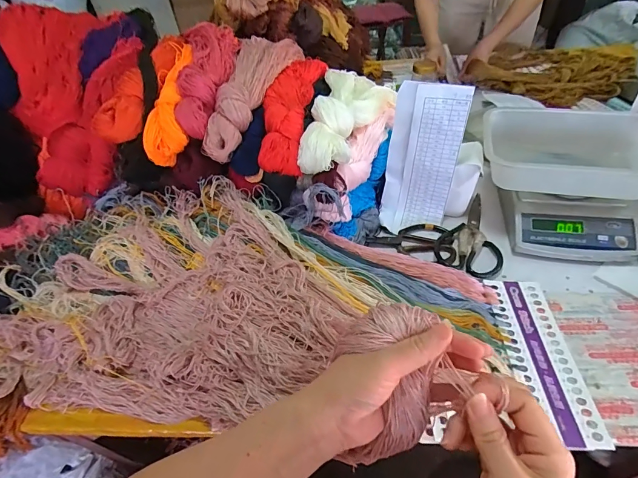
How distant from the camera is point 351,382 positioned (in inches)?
10.87

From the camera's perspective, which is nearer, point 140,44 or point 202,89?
point 202,89

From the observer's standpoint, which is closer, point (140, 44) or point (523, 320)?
point (523, 320)

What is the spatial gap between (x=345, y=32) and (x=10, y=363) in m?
1.048

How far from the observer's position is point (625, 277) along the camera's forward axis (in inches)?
22.80

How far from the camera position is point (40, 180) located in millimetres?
684

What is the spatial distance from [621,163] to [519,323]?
0.395 metres

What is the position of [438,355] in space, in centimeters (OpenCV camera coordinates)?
(9.1, 8.9, 28.1)

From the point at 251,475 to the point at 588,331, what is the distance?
497 mm

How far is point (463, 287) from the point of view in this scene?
55.7 centimetres

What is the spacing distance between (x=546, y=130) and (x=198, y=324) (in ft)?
2.405

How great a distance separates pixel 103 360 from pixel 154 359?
2.79 inches

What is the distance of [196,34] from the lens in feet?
2.295

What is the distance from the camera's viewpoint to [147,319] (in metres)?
0.580

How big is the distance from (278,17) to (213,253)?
60.9cm

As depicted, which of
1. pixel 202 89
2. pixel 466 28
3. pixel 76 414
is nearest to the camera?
pixel 76 414

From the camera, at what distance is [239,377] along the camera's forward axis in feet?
1.538

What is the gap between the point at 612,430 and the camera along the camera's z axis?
43.2 cm

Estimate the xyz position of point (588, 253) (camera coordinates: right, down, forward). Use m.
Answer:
(0.441, 0.024, 0.604)

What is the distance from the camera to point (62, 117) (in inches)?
25.31

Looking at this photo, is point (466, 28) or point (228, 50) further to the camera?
point (466, 28)

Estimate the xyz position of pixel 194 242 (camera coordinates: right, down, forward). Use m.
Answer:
(-0.207, 0.007, 0.610)

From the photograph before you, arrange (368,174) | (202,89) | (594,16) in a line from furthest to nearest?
(594,16)
(368,174)
(202,89)
